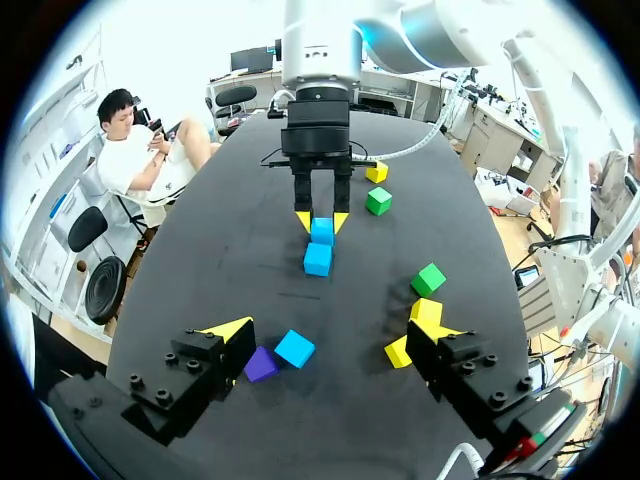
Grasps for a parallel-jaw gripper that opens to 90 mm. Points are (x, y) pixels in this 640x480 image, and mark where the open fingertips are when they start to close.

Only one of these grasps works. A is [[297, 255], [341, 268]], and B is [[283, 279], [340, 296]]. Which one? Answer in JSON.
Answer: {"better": "A", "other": "misses"}

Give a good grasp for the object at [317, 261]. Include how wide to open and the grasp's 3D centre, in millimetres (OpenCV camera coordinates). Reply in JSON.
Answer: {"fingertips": [[299, 260], [337, 266]], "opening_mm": 52, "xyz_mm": [-15, 25, 278]}

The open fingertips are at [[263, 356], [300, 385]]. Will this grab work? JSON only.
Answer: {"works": false, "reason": "slips"}

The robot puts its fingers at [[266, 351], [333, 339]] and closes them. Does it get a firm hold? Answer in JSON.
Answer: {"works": false, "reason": "blocked"}

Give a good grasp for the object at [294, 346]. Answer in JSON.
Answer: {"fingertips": [[278, 337], [316, 364]]}

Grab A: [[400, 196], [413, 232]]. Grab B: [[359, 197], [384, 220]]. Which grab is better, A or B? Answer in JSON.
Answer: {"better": "B", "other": "misses"}

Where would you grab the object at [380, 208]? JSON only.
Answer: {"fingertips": [[364, 195], [386, 218]]}

